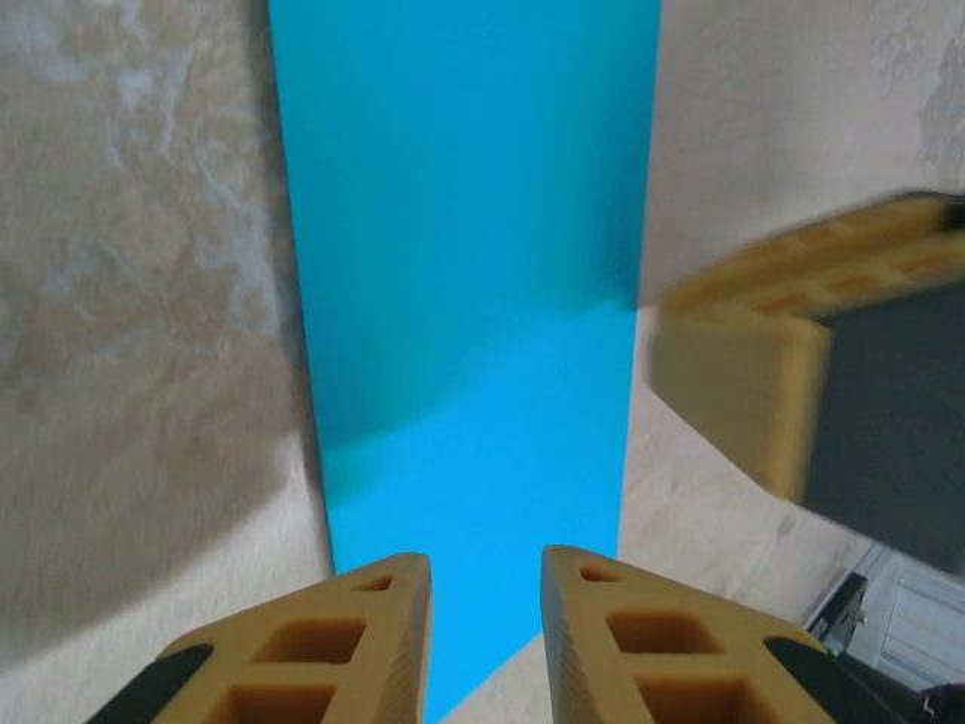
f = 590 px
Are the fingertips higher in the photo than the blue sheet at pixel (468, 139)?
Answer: No
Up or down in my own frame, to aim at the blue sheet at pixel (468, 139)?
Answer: Up
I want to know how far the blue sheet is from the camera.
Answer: 4 in
